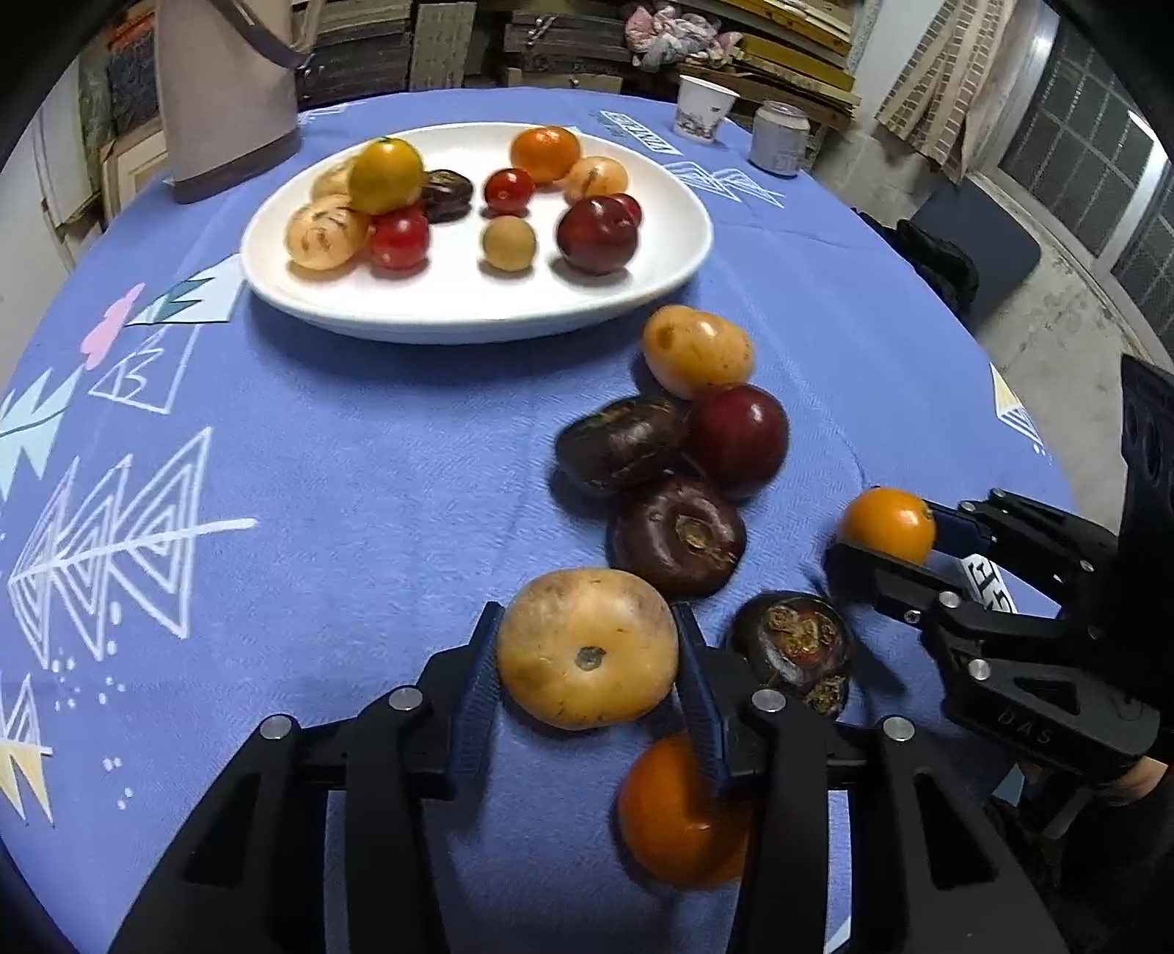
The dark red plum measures 1.5 inches across.
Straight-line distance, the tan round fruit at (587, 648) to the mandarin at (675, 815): 1.7 inches.
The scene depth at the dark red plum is 5.5 inches.
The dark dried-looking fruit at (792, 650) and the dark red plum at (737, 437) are 2.7 inches apart.
